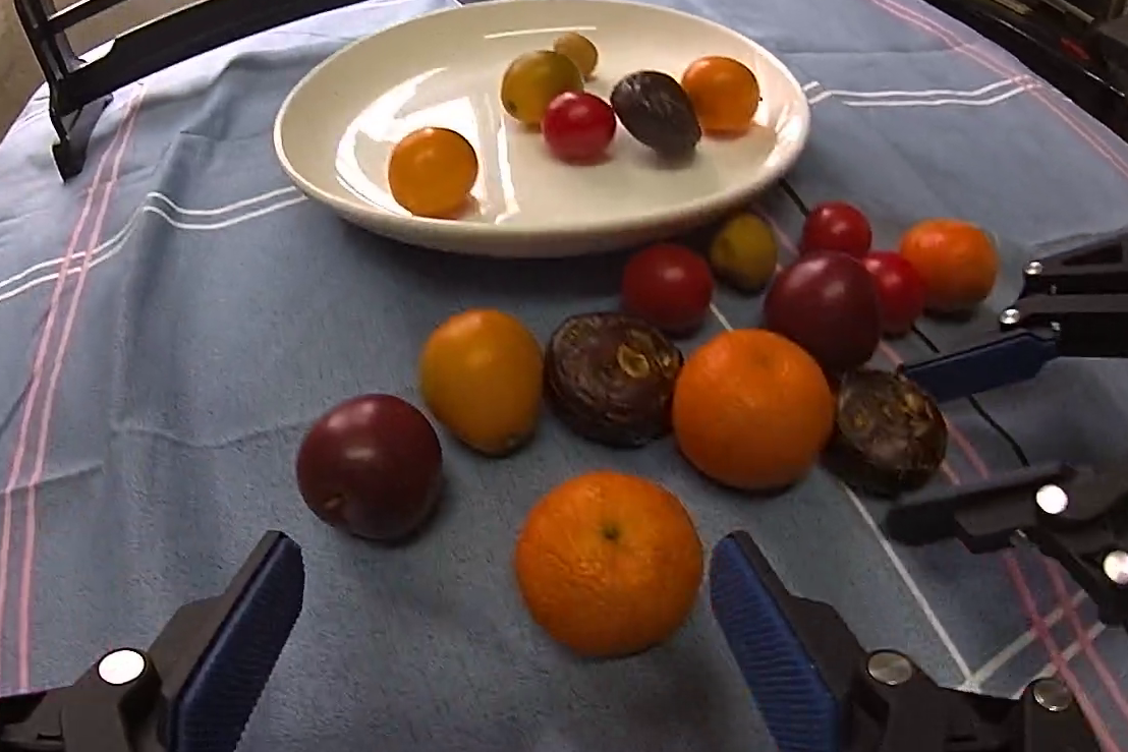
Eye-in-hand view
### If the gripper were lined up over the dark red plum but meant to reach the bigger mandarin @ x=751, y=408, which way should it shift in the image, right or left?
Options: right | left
right

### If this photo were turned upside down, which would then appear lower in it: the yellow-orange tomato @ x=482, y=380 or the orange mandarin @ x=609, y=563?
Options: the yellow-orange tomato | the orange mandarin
the yellow-orange tomato

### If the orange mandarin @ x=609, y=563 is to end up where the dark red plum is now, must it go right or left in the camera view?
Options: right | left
left

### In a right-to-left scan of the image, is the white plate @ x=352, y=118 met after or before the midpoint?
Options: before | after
after

